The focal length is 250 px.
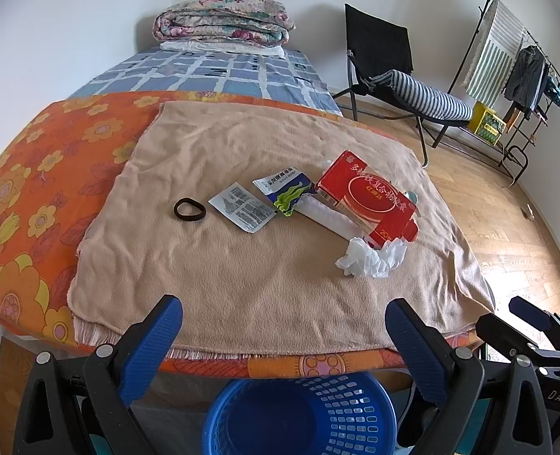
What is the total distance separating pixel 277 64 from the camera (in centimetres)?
102.1

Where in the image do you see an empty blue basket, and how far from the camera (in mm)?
[345,431], 317 mm

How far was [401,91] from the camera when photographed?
0.867m

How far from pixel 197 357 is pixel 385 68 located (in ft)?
5.649

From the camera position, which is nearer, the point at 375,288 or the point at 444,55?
the point at 375,288

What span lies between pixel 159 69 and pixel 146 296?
2.945ft

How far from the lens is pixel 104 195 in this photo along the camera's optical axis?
0.312 meters

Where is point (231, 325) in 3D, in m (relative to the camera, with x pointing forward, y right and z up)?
(0.241, -0.050, -0.101)

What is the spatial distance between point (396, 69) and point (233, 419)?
1.888m

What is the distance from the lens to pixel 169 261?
0.869 ft

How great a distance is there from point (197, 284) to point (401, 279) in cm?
27.2

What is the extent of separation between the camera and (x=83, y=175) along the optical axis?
0.329 metres

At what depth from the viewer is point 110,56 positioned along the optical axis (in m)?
0.750

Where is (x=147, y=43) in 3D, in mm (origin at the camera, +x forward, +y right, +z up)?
(1037, -793, 1104)

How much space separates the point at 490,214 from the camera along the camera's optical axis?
3.942 feet

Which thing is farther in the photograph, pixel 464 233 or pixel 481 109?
pixel 481 109

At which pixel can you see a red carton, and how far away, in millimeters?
(368, 197), 324 millimeters

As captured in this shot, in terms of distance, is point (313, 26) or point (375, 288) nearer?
point (375, 288)

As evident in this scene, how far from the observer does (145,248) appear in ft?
0.871
